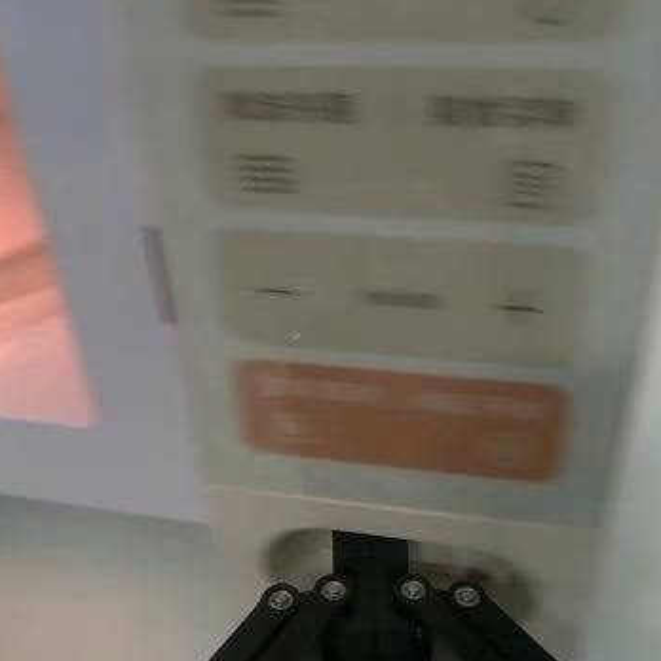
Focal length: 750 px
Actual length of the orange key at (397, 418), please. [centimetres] 5.8 cm
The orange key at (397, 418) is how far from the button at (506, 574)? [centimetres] 5.1 cm
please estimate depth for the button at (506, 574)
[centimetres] 15.6 cm
